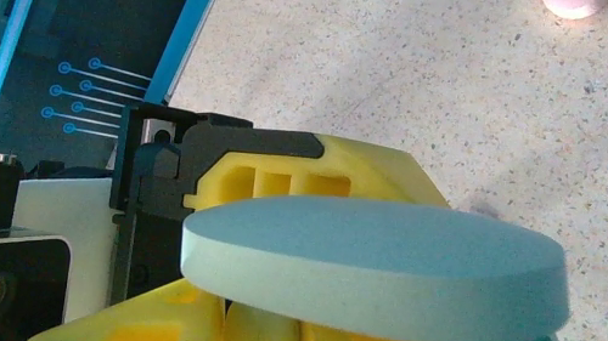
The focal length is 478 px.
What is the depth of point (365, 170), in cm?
10.3
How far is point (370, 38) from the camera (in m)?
0.460
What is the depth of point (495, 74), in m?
0.367
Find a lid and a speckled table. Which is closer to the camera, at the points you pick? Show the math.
Lid: at (373, 267), depth ≈ 5.6 cm
Speckled table: at (446, 5), depth ≈ 40.8 cm
Depths: 5.6 < 40.8
Closer: lid
